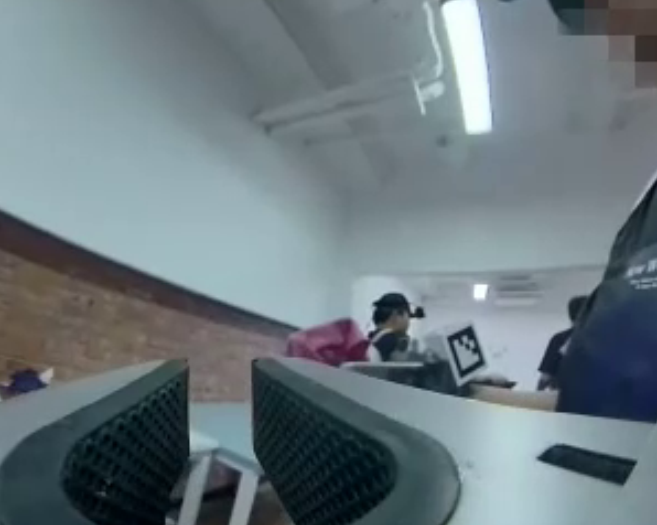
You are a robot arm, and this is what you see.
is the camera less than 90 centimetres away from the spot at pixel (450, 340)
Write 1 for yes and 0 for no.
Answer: 1
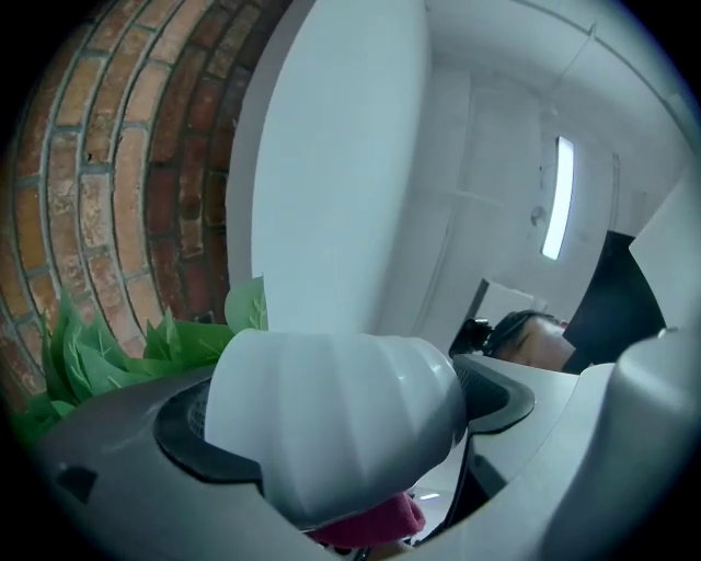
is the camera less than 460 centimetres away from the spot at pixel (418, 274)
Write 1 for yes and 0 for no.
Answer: 1
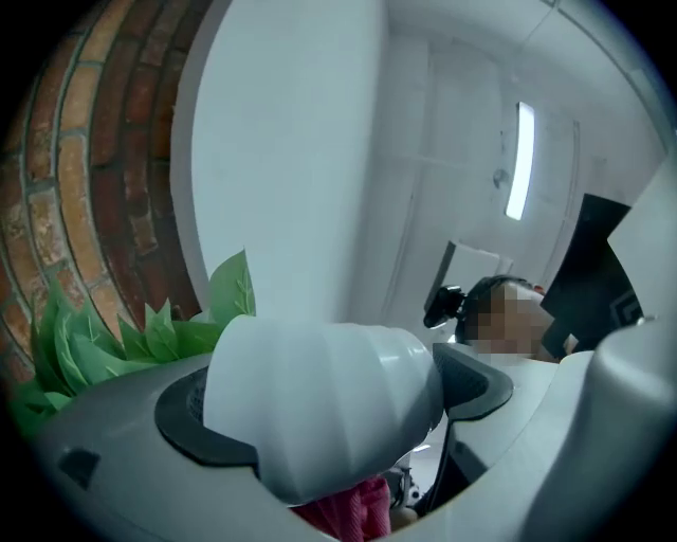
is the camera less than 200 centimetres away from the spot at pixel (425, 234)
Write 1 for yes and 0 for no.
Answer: 1
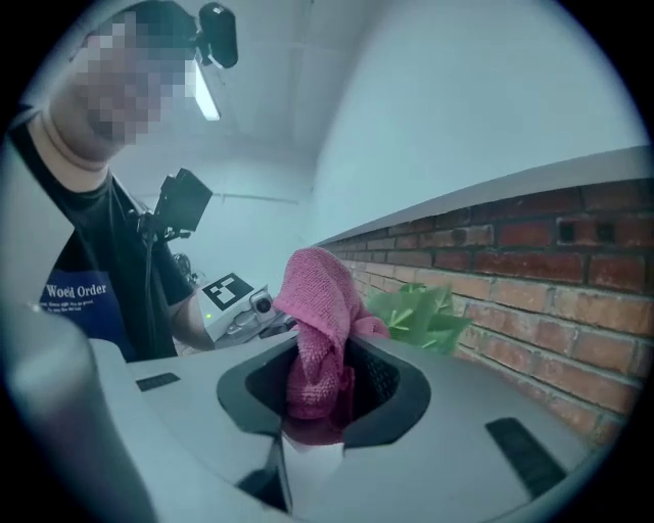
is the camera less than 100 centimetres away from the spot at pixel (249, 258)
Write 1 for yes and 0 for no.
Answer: 0
